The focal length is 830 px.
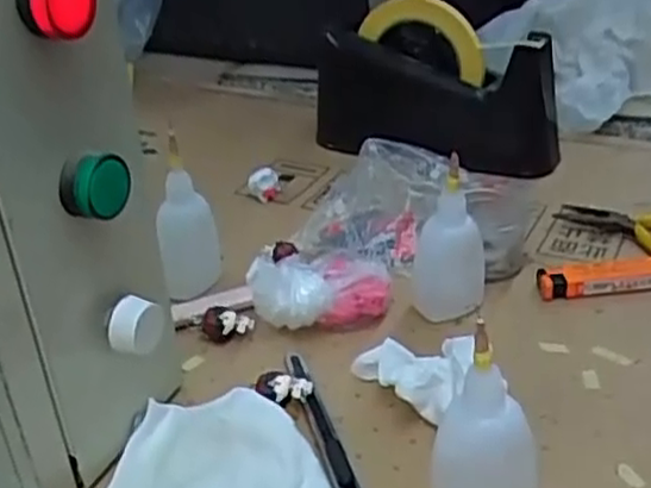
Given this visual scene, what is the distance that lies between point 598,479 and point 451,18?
0.414 metres

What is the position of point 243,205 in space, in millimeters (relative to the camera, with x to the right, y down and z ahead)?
(-67, -31, 675)

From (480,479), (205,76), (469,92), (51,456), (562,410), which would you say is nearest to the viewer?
(480,479)

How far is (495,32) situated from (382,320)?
39.6cm

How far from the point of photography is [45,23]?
30.7 centimetres

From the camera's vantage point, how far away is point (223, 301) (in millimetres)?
507

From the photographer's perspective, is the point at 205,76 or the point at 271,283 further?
the point at 205,76

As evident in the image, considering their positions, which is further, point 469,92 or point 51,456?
point 469,92

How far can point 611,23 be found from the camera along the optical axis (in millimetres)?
729

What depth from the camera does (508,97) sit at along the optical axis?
2.177 ft

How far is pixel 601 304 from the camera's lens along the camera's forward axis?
0.491 metres

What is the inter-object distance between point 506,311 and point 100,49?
0.926 ft

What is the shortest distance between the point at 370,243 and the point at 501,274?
0.297 ft

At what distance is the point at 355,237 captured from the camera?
56.9cm

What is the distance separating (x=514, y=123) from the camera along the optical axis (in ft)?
2.289

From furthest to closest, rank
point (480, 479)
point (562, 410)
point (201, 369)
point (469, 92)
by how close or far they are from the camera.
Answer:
point (469, 92) > point (201, 369) > point (562, 410) > point (480, 479)

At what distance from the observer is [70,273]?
1.204 ft

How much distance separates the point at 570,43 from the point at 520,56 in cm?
16.2

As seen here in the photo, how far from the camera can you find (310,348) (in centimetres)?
47.9

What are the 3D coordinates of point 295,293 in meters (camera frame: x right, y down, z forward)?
(-0.017, 0.029, 0.480)

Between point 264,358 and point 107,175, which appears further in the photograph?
point 264,358

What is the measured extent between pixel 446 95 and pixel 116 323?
40.3 centimetres

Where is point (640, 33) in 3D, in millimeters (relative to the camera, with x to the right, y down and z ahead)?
(286, -190, 745)
